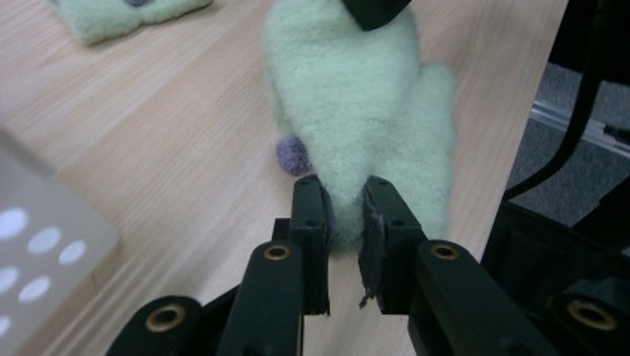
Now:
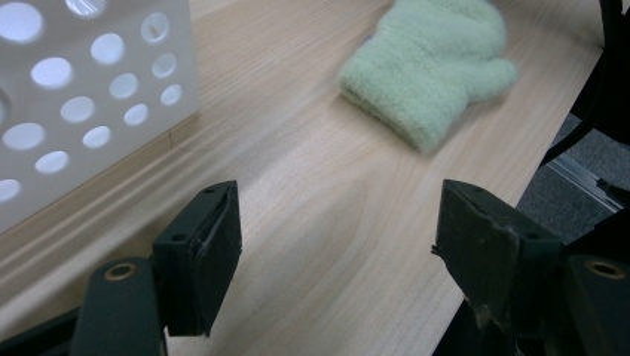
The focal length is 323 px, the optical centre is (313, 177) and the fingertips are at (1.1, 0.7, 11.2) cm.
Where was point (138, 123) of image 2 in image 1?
[41, 295]
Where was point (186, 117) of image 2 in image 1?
[107, 254]
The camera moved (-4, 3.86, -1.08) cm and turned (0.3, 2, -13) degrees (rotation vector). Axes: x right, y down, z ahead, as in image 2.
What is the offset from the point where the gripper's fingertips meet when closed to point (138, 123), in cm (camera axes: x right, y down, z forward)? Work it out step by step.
Same point in image 1: (41, 295)
Lens distortion: small
Without the rotation = (41, 295) rotated by (-0.3, -2, 13) degrees = (0, 233)
Shift in x = 0 - 138 = -138 px
Pixels from centre = 0 - 313 = -313 px
Depth = (focal length * move right - pixels from centre * move ahead) / shift = (323 * (-4) - (-313) * (-1.08)) / (-138) = (-1292 - 338.04) / (-138) = -1630.04 / (-138) = 11.8 cm
Right of the camera = (x - centre x) * depth / focal length = (138 - 313) * 11.8 / 323 = -6.4 cm
Down from the camera = (y - centre y) * depth / focal length = (123 - 177) * 11.8 / 323 = -2.0 cm
Offset = (right, down, depth) - fingertips = (-6.4, -2.0, 11.8) - (1.1, 0.7, 11.2) = (-7.5, -2.7, 0.6) cm
Between the fingers? no
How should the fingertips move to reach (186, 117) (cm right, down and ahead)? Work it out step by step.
Same point in image 1: (107, 254)
Lens distortion: small
Without the rotation = (107, 254) rotated by (-0.3, -2, 13) degrees = (78, 207)
Shift in x = 78 - 186 = -108 px
Pixels from centre = 78 - 313 = -235 px
Depth = (focal length * move right - pixels from centre * move ahead) / shift = (323 * (-4) - (-235) * (-1.08)) / (-108) = (-1292 - 253.8) / (-108) = -1545.8 / (-108) = 14.3 cm
Right of the camera = (x - centre x) * depth / focal length = (186 - 313) * 14.3 / 323 = -5.6 cm
Down from the camera = (y - centre y) * depth / focal length = (117 - 177) * 14.3 / 323 = -2.7 cm
Offset = (right, down, depth) - fingertips = (-5.6, -2.7, 14.3) - (1.1, 0.7, 11.2) = (-6.7, -3.4, 3.1) cm
Between the fingers? no
